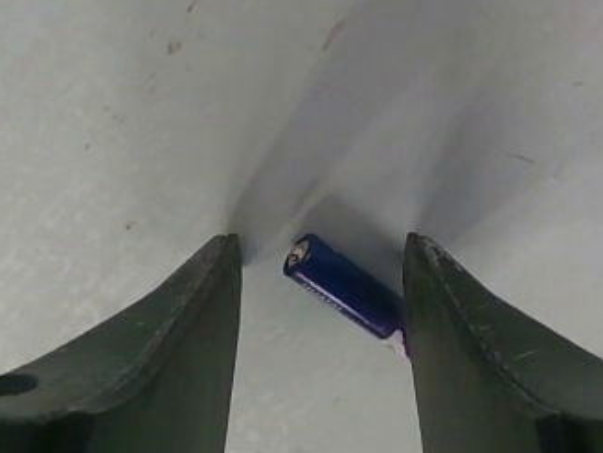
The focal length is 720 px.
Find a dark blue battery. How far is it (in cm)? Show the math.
Position in the image: (320, 269)
Edges: (332, 307), (359, 267)
Size in pixels = sqrt((359 - 332)^2 + (307 - 267)^2) = 48 px
True size: about 1.0 cm
Distance from the camera = focal length * true size / size in pixels = 720 * 1.0 / 48 = 15.0 cm
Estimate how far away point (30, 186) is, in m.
0.149
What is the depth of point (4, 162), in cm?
14.6
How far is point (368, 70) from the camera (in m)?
0.138
